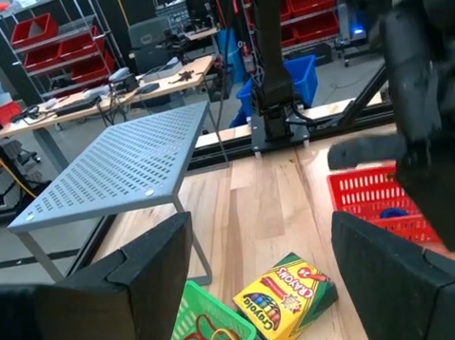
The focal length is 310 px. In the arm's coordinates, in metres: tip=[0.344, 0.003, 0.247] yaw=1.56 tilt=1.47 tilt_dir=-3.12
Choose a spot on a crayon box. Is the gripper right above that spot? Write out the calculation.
Crayon box: pixel (283, 302)
Going straight down, the gripper lands: below the picture
Error right in the picture: about -0.025 m
Error up in the picture: about 0.150 m
Picture right, in the arm's axes = (cos(yaw), sin(yaw)) = (cos(1.56), sin(1.56)) = (0.011, 1.000)
Picture up, in the arm's axes = (-sin(yaw), cos(yaw)) = (-1.000, 0.011)
Move = error right * picture right + error up * picture up = -0.025 * (0.011, 1.000) + 0.150 * (-1.000, 0.011) = (-0.150, -0.023) m
New position = tip + move = (0.344, 0.003) + (-0.150, -0.023) = (0.194, -0.020) m
Distance to move = sqrt((-0.150)^2 + (-0.023)^2) = 0.152 m
Lined up (within 0.02 m)? 0.152 >= 0.02, so no
